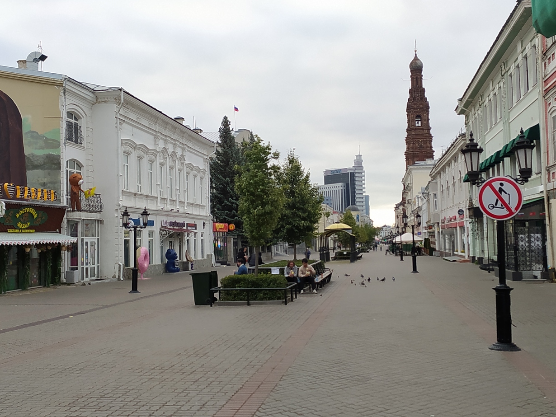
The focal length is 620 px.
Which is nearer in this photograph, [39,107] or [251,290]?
[251,290]

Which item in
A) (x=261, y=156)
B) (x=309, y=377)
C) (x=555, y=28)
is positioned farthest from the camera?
(x=261, y=156)

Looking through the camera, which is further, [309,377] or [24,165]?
[24,165]

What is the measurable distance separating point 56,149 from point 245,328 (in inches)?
772

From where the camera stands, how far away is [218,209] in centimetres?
5713

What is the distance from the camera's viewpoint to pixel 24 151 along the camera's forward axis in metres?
28.1

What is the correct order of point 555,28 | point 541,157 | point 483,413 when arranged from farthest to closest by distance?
point 541,157
point 555,28
point 483,413

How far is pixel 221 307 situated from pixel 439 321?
6.34m

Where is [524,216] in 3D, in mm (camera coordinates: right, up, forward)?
(9979, -327, 24840)

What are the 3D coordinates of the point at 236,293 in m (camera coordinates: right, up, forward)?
(-1.21, -2.46, 17.92)

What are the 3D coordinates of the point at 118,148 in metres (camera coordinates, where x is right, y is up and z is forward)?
(-8.38, 3.16, 32.33)

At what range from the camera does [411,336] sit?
36.6ft

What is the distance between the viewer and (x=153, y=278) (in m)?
33.5

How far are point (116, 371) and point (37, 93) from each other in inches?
906

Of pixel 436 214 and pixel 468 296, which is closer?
pixel 468 296

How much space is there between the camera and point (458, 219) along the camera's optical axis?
50860 mm

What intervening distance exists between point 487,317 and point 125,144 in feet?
80.5

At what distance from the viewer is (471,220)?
43.1 meters

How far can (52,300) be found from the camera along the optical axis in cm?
2125

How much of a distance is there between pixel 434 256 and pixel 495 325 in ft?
183

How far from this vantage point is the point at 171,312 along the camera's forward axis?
16360mm

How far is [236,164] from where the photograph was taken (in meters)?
53.4

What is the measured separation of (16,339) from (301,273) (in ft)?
34.4
